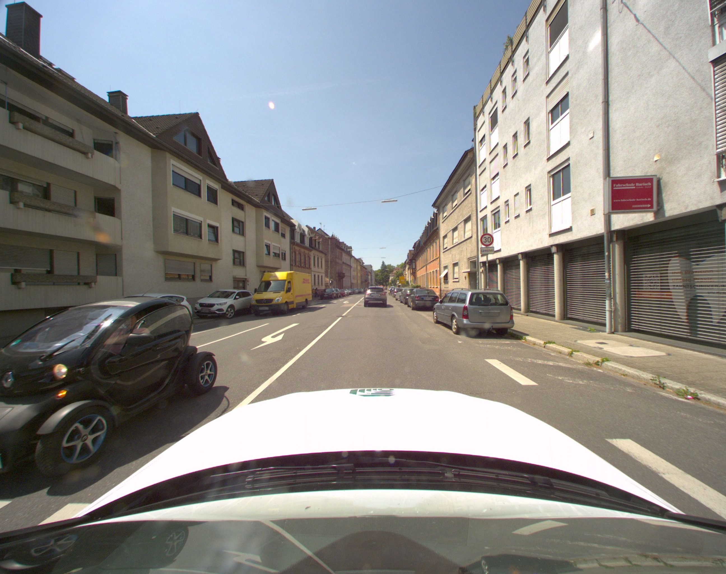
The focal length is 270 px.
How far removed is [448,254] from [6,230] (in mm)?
25786

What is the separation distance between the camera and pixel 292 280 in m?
18.1

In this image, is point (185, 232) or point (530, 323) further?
point (185, 232)

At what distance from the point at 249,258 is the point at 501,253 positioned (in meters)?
21.4

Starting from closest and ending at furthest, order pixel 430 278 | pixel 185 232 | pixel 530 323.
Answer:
pixel 530 323 → pixel 185 232 → pixel 430 278

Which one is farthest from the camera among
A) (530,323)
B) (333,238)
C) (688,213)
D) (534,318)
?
(333,238)

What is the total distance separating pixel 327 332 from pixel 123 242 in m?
12.3

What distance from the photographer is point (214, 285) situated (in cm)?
2045

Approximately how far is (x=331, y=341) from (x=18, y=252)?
13.1 meters

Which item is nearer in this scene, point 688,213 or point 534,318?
point 688,213

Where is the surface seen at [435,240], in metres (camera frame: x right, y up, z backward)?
(7.91, 5.18, -31.81)

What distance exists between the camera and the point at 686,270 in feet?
19.5

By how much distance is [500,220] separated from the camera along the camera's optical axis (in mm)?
14102

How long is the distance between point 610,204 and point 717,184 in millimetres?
1480

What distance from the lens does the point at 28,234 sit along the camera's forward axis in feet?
33.3

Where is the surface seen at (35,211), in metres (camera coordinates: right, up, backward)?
(-12.21, 2.67, -9.98)

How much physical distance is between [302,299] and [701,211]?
18.5 m

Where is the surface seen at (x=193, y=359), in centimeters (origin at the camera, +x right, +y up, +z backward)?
(-260, -109, -403)

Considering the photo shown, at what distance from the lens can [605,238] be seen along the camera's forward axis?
24.1ft

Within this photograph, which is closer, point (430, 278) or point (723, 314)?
point (723, 314)

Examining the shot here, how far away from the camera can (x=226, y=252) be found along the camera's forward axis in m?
22.0

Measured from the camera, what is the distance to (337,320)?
12166mm

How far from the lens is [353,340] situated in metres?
7.91
